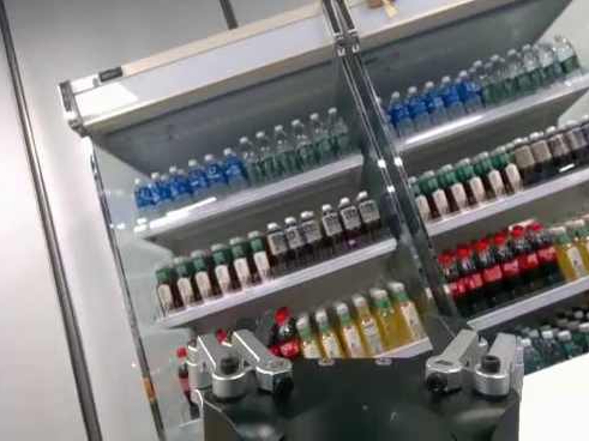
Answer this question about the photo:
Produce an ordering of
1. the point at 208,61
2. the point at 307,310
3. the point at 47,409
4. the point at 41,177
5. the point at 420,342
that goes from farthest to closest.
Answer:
1. the point at 41,177
2. the point at 47,409
3. the point at 307,310
4. the point at 208,61
5. the point at 420,342

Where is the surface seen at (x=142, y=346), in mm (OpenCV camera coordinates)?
(-492, 411, 1311)

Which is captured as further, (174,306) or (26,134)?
(26,134)

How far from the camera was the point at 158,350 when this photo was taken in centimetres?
137.9

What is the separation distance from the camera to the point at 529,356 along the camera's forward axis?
1.257 metres

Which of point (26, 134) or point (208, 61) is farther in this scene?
point (26, 134)

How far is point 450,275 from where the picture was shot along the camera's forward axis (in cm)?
135.7

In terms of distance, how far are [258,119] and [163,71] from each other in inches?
16.06

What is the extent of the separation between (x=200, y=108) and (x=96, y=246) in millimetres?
1052

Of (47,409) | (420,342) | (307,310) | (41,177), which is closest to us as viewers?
(420,342)

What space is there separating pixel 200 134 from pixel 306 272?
0.761 m

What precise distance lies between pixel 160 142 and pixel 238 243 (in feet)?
1.896

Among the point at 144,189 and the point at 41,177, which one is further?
the point at 41,177

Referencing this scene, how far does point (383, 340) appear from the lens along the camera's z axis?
4.393 feet

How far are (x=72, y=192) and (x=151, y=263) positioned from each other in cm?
96.9

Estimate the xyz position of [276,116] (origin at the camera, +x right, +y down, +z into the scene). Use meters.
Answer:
(-0.073, -0.440, 1.699)

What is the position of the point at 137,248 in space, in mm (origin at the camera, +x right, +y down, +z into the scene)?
(-574, 104, 1492)

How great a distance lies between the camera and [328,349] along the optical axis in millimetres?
1338

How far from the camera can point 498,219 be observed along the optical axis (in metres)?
1.658

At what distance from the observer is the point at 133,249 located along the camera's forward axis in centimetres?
147.2

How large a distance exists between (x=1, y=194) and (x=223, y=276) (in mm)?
1551

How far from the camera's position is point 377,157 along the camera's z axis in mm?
1311

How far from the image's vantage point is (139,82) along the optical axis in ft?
4.790
